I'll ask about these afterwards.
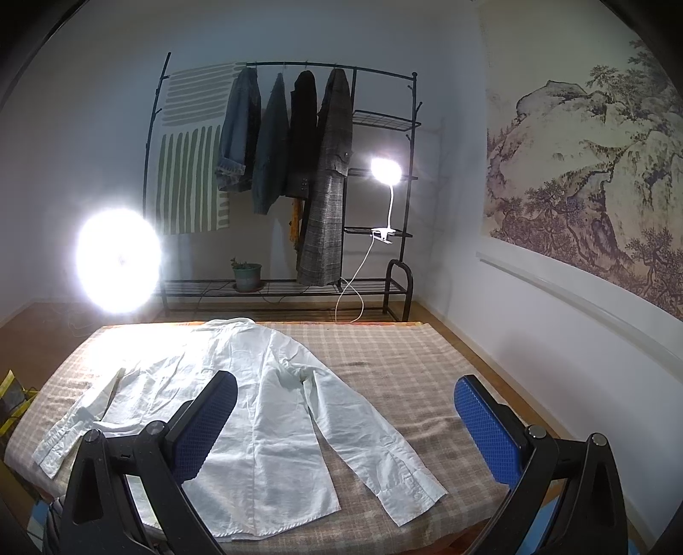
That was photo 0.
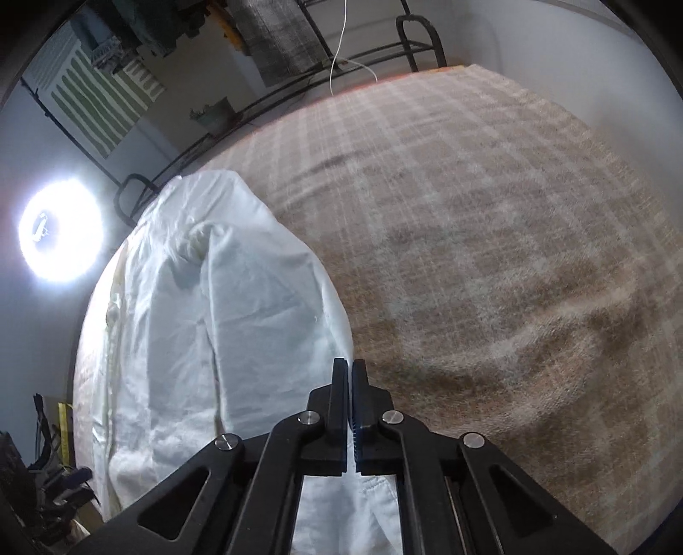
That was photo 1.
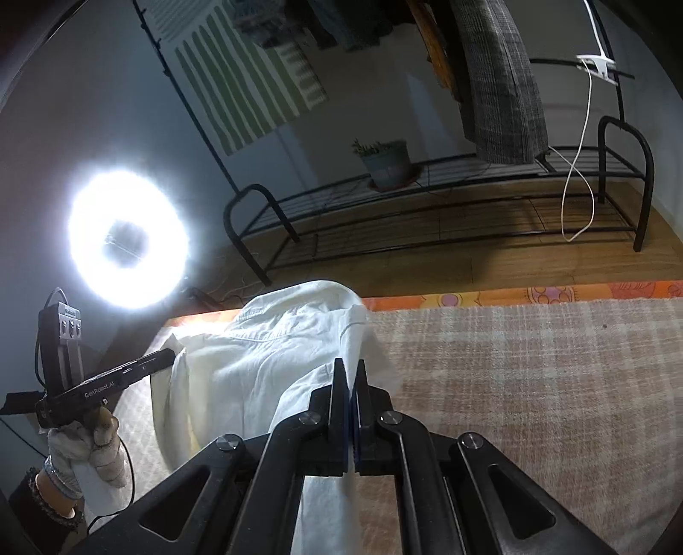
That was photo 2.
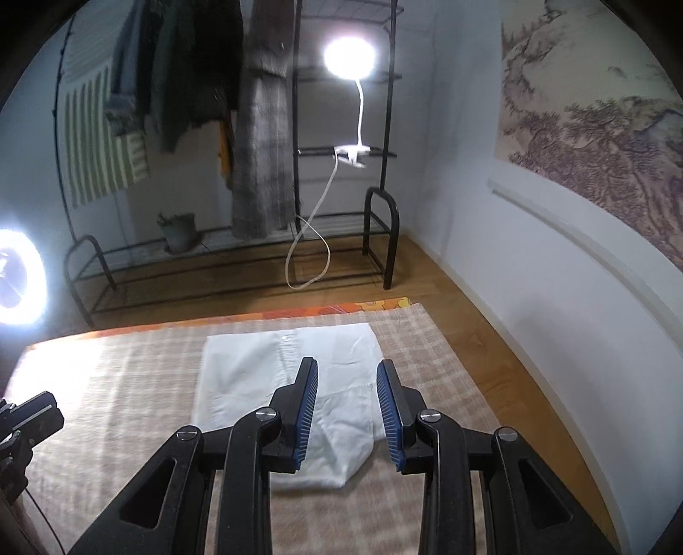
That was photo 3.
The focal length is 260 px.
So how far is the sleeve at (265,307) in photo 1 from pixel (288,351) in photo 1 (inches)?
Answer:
Around 1.3 inches.
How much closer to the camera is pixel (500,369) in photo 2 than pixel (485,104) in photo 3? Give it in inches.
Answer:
20.7 inches.
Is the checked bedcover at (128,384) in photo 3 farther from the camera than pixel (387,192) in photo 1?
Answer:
Yes.
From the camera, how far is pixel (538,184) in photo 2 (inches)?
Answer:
Around 30.6 inches.
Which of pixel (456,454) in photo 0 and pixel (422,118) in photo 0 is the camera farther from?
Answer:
Pixel (422,118) in photo 0.
